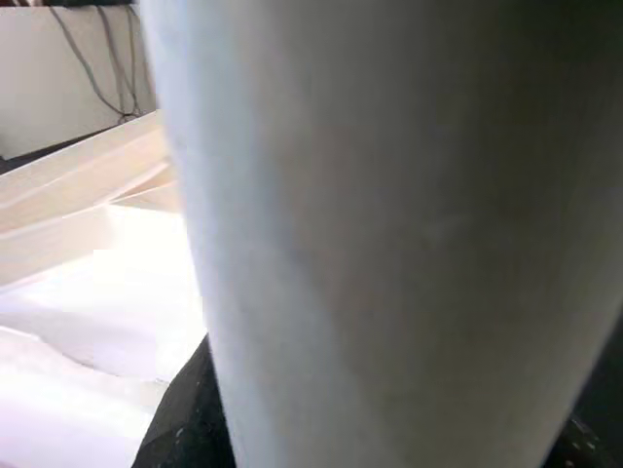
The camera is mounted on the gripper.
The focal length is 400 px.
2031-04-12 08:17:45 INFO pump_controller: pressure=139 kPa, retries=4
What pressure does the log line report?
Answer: The log line reports a pressure of 139 kPa.
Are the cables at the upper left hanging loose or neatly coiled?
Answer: They are hanging loose.
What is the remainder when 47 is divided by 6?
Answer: The remainder is 5
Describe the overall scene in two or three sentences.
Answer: A large, blurry grey surface fills most of the view, very close to the camera. To its left are bright, overexposed white and cream shapes that look like sheets or panels, with some dark cables against a pale surface above them. Dark areas show at the bottom on both sides of the grey surface.
Length of the straight line joining pixel <436, 446> and the point at pixel <389, 234>?
Answer: 3.7 cm.
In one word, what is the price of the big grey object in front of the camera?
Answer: Unknown
